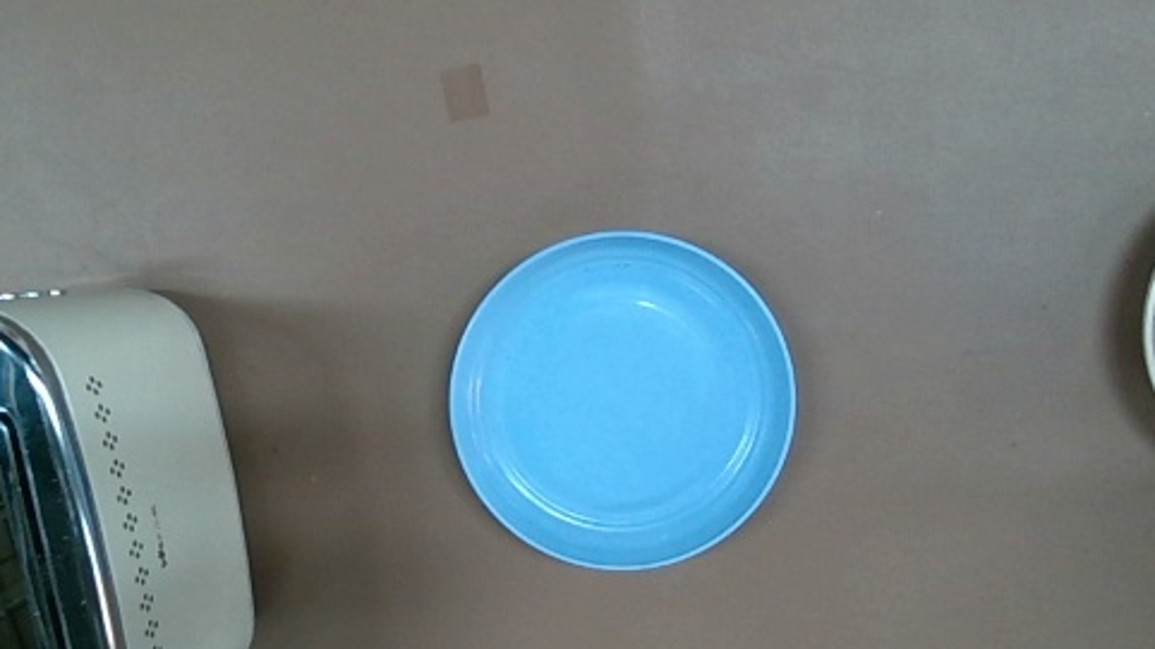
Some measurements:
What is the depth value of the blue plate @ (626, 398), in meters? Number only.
0.552
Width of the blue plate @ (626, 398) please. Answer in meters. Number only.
0.198
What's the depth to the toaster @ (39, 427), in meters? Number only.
0.394
